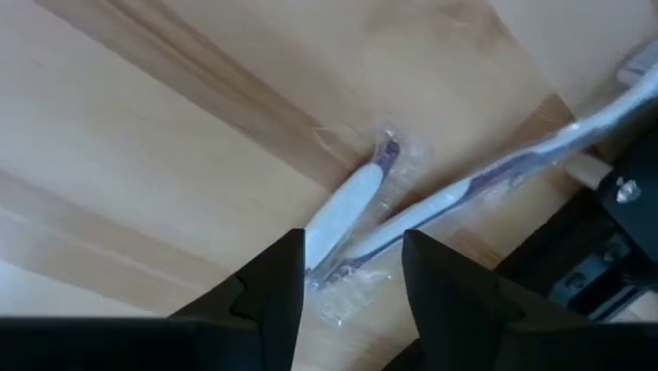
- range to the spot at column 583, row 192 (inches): 7
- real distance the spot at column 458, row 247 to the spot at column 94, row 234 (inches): 6
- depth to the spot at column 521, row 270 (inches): 7
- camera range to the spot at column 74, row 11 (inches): 4
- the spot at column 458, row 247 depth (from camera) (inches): 7
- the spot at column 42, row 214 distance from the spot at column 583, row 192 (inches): 9
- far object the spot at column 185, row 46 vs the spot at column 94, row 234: spot at column 94, row 234
